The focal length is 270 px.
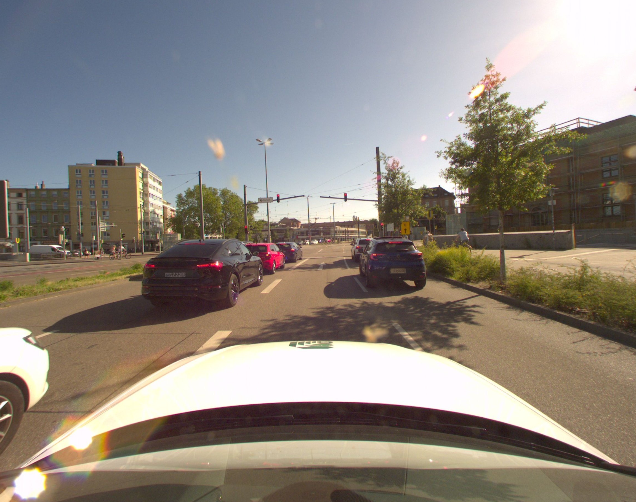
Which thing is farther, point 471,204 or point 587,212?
point 587,212

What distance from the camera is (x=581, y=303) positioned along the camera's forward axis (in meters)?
5.39

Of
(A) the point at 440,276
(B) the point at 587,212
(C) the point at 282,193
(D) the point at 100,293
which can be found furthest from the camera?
(B) the point at 587,212

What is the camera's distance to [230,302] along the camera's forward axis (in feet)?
20.2

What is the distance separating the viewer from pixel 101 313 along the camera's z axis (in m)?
5.66

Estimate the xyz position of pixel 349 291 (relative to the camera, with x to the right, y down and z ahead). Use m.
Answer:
(0.92, 1.17, 7.98)

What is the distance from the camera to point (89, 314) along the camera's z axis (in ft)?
18.3

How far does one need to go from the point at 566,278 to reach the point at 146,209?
87.1 m

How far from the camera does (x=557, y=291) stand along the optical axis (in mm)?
5565

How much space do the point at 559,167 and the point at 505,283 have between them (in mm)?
37422

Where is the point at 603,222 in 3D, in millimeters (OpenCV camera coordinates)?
(28983, -2865, 28355)

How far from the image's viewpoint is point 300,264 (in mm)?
16771

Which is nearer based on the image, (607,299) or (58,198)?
(607,299)

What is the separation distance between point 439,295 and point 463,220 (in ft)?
110

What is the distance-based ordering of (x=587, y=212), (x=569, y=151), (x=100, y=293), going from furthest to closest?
1. (x=587, y=212)
2. (x=100, y=293)
3. (x=569, y=151)

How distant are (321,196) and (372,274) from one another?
20331mm

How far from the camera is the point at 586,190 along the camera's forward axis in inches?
1261

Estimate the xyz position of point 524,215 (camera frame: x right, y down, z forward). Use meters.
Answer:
(27.91, -4.80, 37.23)

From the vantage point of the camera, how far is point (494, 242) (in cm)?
2406

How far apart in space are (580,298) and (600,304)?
0.95ft

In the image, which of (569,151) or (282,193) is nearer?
(569,151)

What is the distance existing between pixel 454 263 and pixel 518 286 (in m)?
4.21

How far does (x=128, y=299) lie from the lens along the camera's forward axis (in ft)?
23.2
